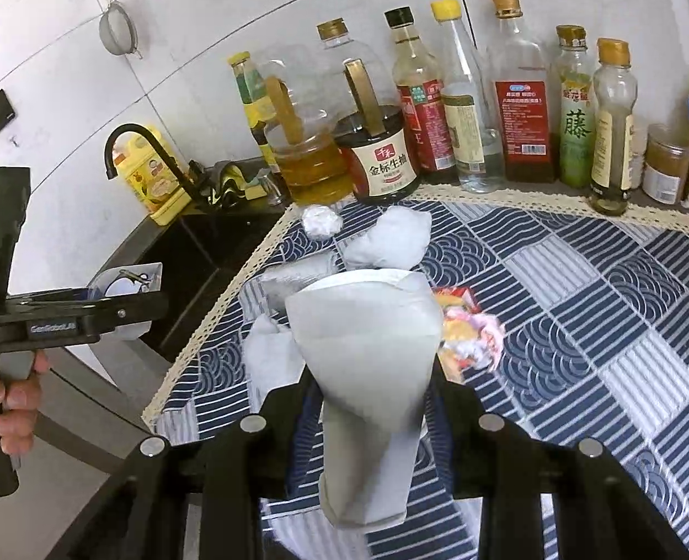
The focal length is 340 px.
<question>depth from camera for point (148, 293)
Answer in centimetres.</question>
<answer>19.7 centimetres.</answer>
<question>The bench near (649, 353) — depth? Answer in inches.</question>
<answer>7.5 inches.</answer>
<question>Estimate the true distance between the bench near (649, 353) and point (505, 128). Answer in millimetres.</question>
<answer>297 millimetres.</answer>
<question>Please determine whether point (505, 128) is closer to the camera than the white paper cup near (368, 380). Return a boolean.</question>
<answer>False</answer>
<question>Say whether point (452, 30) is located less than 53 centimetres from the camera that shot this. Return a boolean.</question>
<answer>True</answer>
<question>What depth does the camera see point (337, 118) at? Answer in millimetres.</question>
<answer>443 millimetres.</answer>
